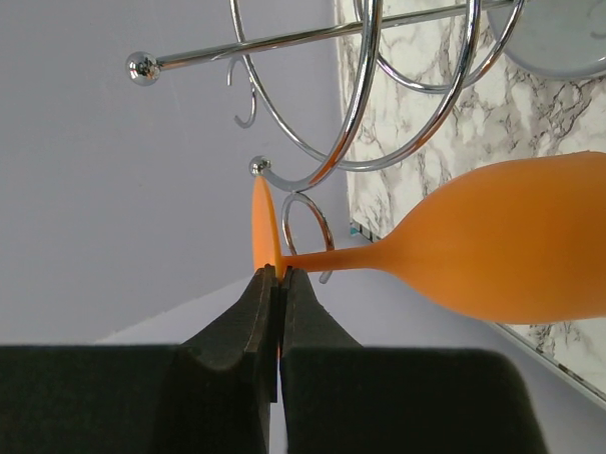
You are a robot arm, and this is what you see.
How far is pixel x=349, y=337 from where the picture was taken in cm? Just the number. 8.1
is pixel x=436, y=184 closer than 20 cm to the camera no
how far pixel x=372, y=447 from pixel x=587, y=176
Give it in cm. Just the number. 16.7
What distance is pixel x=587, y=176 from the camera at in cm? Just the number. 15.3
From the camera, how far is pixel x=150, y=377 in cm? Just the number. 3.2
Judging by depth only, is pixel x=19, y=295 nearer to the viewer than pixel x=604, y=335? no
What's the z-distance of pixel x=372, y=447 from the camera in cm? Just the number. 2.9
